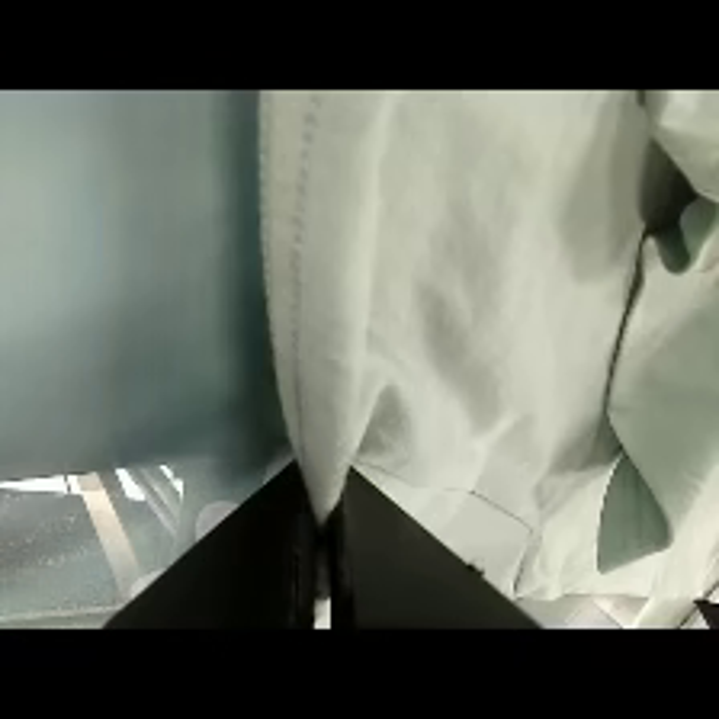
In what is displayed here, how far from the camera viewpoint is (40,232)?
0.108 metres

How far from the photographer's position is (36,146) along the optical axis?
0.336ft

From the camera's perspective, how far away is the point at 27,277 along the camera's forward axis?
0.110 meters

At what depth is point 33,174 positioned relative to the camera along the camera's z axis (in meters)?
0.104
